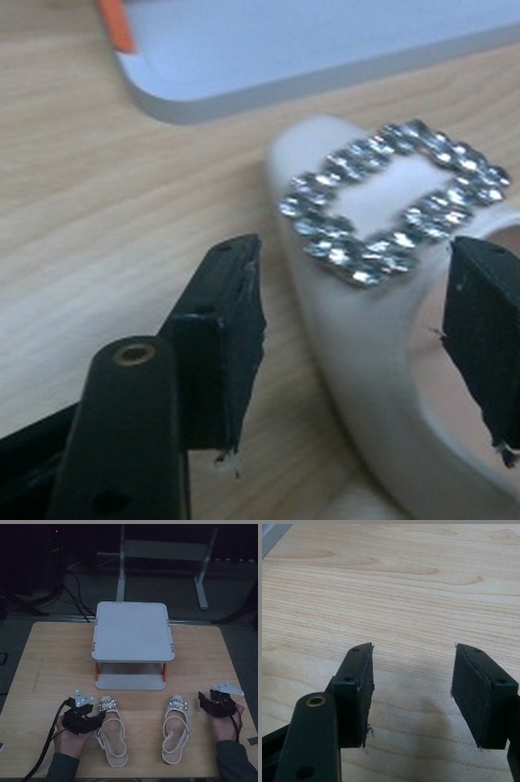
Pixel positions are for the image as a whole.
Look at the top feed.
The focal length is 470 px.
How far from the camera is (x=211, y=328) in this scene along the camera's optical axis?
75 mm

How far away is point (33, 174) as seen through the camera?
16.9cm

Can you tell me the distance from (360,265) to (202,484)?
0.072 metres

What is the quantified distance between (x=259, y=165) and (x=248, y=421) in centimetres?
9.0

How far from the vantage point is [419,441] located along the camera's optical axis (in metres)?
0.104

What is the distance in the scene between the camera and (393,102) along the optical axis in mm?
193

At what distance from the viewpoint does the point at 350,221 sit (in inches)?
4.81

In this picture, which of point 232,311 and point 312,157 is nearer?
point 232,311

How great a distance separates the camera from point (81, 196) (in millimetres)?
166

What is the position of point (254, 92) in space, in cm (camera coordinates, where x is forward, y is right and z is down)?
(18.0, -0.1, -6.4)

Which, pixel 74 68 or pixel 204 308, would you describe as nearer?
pixel 204 308

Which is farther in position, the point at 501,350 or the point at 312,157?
the point at 312,157

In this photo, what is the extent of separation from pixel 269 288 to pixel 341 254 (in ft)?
0.138

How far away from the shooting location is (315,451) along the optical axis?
0.132 meters

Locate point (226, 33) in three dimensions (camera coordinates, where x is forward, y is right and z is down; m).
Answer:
(0.195, -0.013, -0.093)

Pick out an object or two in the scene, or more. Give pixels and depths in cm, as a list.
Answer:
- rhinestone buckle (393,200): 12.6 cm

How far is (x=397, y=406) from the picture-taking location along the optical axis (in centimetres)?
10.7

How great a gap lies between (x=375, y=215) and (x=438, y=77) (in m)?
0.115
